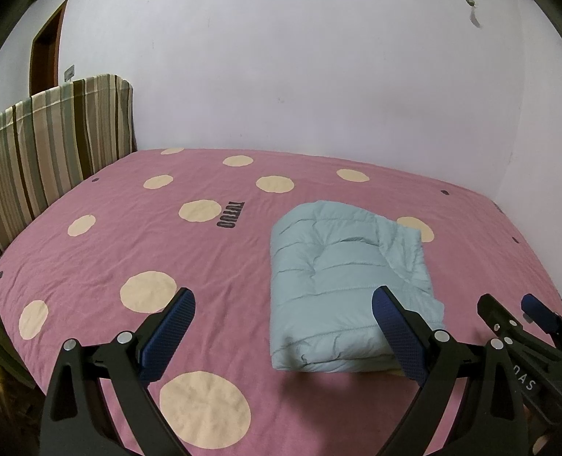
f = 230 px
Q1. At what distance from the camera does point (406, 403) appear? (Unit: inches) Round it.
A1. 7 in.

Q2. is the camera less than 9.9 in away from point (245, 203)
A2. No.

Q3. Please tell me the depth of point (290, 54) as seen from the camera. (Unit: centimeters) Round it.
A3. 67 cm.

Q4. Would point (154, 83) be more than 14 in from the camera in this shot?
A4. Yes.

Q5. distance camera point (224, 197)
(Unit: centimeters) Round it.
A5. 58 cm.

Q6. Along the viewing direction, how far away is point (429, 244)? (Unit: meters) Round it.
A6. 0.46 m.

